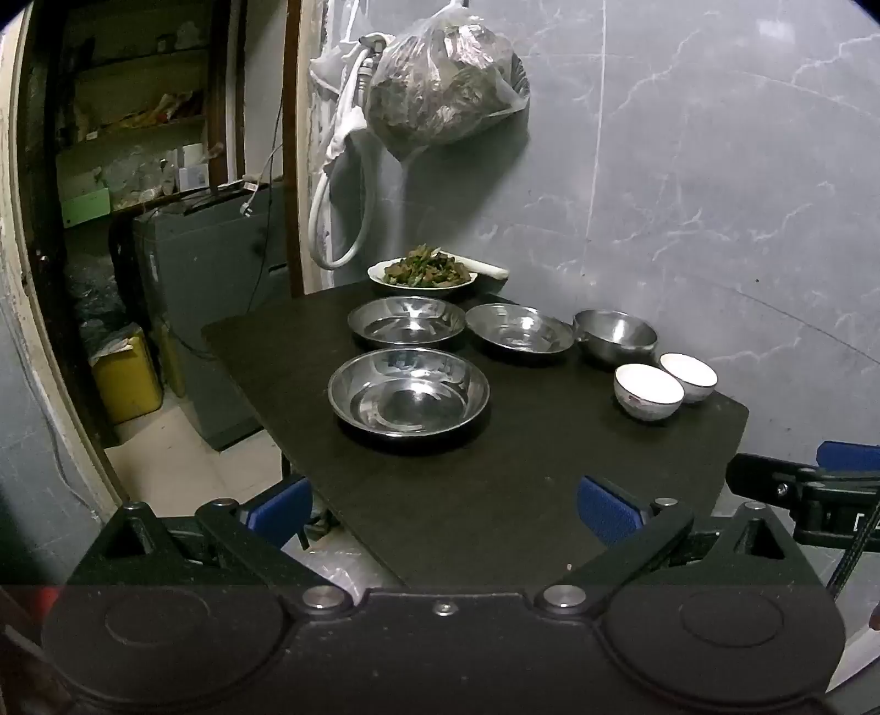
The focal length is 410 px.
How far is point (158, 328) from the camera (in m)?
1.251
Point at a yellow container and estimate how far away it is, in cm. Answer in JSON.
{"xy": [130, 388], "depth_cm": 138.6}
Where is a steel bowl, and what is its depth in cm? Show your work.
Pixel: (395, 393)
Edges: (328, 398), (489, 388)
Apparent size = sqrt((489 - 328)^2 + (398 - 388)^2) = 161 px
Real size ≈ 16.6 cm
Depth = focal length * real size / apparent size = 410 * 16.6 / 161 = 42.3 cm
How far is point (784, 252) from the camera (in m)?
0.368
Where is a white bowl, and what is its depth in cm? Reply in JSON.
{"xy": [698, 378], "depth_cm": 47.7}
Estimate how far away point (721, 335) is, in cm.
47.4
